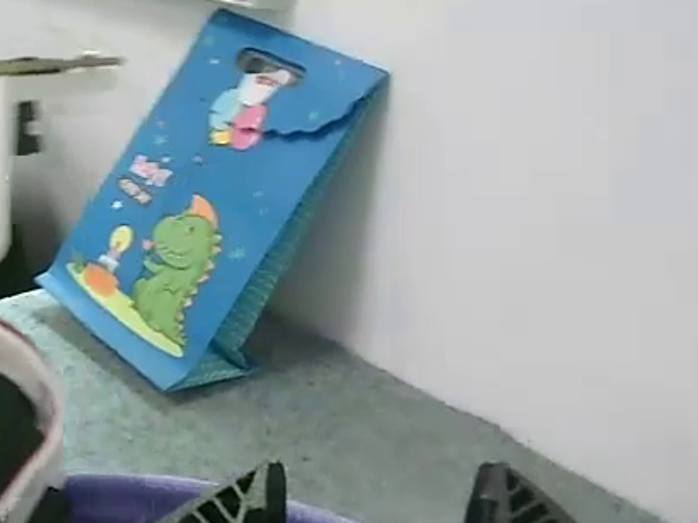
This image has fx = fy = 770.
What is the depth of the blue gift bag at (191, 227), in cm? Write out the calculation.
Real size ~ 28.7 cm
Edges: (125, 360), (288, 33)
Size in the image = sqrt((288 - 125)**2 + (360 - 33)**2) = 365 px
Distance from the camera = focal length * real size / size in the image = 770 * 28.7 / 365 = 60.5 cm
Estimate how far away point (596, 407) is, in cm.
48.7
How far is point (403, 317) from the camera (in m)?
0.58
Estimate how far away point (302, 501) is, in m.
0.45
